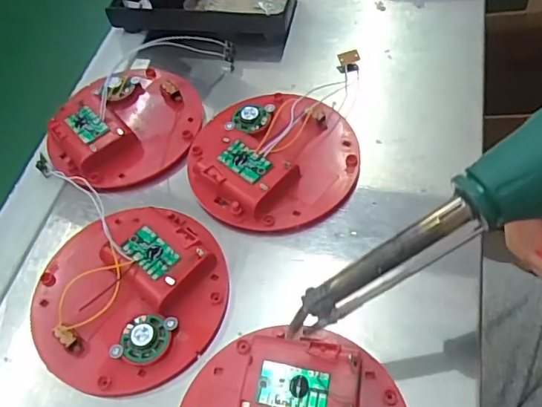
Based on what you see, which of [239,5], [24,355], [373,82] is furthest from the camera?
[239,5]

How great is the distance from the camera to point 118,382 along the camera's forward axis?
0.292 metres

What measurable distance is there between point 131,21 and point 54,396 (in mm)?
340

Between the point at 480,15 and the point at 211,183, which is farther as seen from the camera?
the point at 480,15

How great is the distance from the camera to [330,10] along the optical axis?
470 mm

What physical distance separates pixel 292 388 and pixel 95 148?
0.230 m

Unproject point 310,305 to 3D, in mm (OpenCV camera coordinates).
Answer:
(18, 46, 233)

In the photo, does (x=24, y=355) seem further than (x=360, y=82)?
No

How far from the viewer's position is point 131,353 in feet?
0.966

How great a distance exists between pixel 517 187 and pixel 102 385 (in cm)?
24.0

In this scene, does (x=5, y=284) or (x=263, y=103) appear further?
(x=263, y=103)

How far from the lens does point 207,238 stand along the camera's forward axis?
1.120 feet

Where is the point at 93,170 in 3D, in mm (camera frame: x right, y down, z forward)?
(-131, -24, 380)

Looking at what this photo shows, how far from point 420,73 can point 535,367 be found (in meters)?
0.249

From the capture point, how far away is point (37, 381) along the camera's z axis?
1.002 feet

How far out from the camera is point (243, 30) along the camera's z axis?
45.9 centimetres

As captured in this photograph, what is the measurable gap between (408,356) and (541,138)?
21.2 cm

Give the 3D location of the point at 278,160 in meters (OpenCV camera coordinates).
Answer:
(0.005, -0.029, 0.351)

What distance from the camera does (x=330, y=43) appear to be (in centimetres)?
44.5

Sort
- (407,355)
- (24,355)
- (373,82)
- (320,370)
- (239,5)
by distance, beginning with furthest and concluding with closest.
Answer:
(239,5)
(373,82)
(407,355)
(24,355)
(320,370)

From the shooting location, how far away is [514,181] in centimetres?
21.0

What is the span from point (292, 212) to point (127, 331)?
12.8 cm

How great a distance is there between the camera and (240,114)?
0.389 meters
